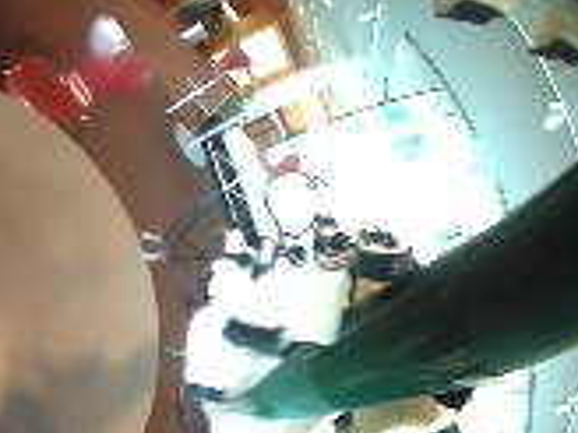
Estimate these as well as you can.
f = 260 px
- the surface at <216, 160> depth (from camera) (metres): 3.5
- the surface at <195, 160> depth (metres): 3.1
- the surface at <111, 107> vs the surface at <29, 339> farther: surface at <111, 107>
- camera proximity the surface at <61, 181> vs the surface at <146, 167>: surface at <61, 181>
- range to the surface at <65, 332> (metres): 0.3
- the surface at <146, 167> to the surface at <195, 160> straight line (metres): 1.0
